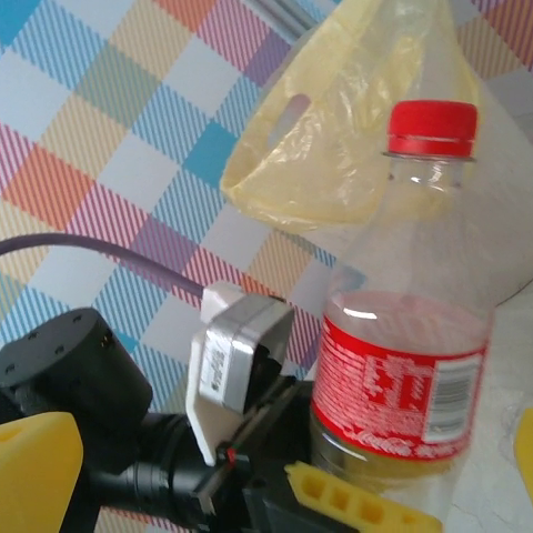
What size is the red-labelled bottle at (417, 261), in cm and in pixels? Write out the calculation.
Actual size ≈ 14.9 cm
Edges: (376, 492), (446, 101)
Apparent size = √((446 − 376)² + (492 − 101)²) = 397 px
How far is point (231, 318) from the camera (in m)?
0.182
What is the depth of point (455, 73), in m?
0.354
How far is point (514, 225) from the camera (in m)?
0.417
